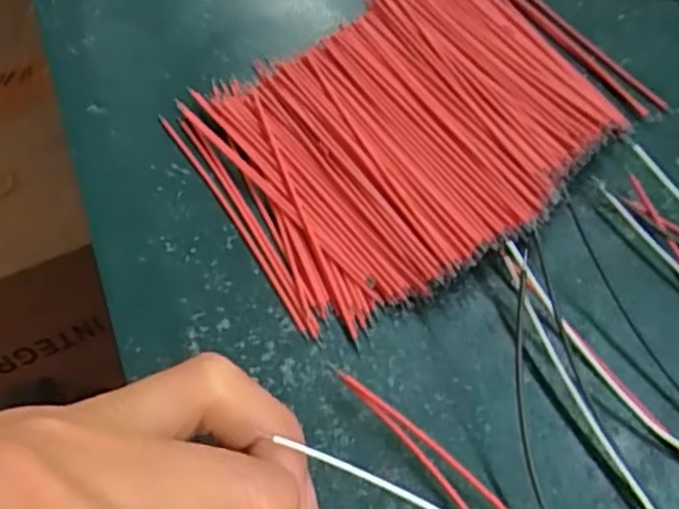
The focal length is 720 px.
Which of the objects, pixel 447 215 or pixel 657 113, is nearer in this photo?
pixel 447 215

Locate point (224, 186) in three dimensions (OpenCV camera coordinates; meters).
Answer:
(-0.032, -0.019, 0.198)

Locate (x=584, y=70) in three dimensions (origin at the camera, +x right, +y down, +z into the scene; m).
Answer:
(0.071, -0.053, 0.207)

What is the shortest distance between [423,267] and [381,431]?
3.9cm

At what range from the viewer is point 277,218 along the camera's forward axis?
0.619ft

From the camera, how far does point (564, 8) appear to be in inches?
8.79

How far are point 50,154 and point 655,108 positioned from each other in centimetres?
61.1

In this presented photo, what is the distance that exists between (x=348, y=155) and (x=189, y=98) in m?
0.06

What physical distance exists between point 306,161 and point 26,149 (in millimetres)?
583

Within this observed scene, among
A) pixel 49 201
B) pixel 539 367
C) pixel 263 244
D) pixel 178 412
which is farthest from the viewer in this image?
pixel 49 201

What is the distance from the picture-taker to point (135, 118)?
21.6cm

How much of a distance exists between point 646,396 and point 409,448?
0.05m

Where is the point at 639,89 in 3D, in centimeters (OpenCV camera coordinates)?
(8.5, -4.7, 20.2)

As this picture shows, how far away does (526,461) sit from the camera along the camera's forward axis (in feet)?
0.50

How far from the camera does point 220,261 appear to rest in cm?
18.5

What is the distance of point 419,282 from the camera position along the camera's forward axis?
0.17 m

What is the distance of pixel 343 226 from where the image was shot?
0.18 m

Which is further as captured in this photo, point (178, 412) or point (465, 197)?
point (465, 197)

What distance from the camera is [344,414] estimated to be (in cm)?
16.2

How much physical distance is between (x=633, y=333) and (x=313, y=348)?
0.241 ft

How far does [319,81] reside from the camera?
0.21 metres

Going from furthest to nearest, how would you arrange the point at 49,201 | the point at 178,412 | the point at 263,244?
1. the point at 49,201
2. the point at 263,244
3. the point at 178,412
